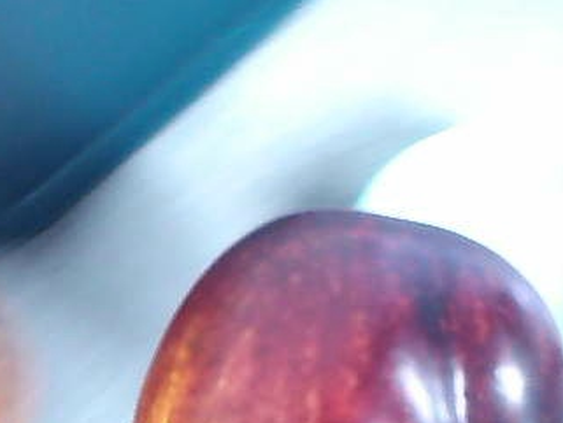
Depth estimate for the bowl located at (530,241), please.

approx. 13.4in

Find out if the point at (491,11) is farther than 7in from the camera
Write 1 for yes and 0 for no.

1

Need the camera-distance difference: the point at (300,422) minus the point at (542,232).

approx. -10.3in

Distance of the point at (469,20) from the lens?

approx. 14.4in

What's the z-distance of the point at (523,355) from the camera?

approx. 3.5in

